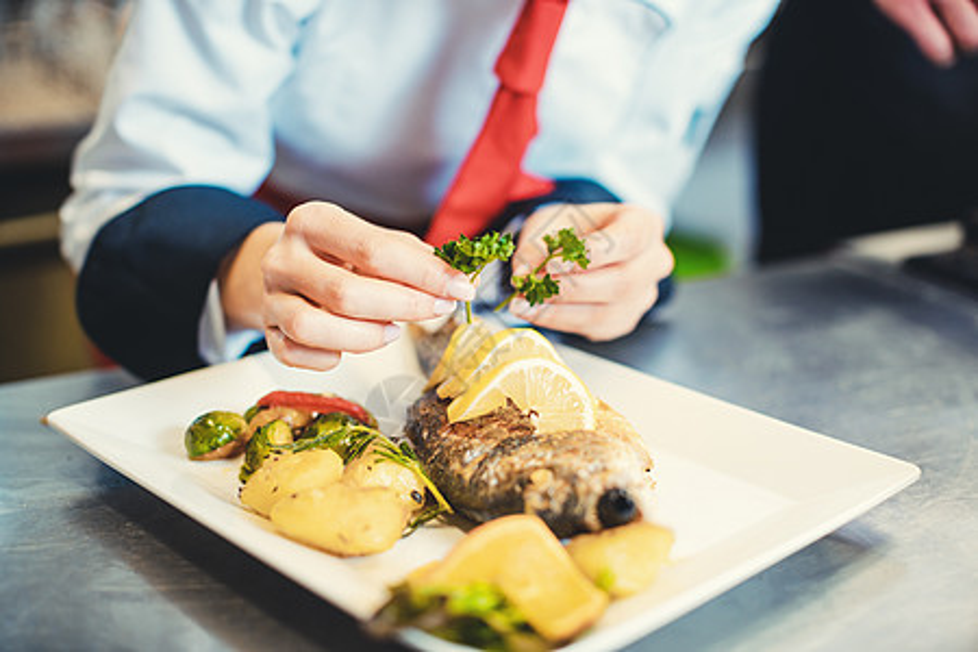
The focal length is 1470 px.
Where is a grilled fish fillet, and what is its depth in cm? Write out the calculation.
Position in the image: (533, 466)
Endpoints: (407, 435), (650, 490)
Apparent span = √((650 − 407)² + (490 − 435)²) = 249 px
True span ≈ 11.5 cm
Distance from the camera = focal length × true span / apparent span = 1470 × 11.5 / 249 = 67.9 cm
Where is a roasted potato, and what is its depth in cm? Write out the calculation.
Position in the image: (342, 518)
Endpoints: (270, 516), (407, 520)
Apparent span = √((407 − 270)² + (520 − 516)²) = 137 px
True span ≈ 6.0 cm
Distance from the camera = focal length × true span / apparent span = 1470 × 6.0 / 137 = 64.4 cm
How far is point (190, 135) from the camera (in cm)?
90.5
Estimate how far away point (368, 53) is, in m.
0.936
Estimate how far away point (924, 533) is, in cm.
71.5
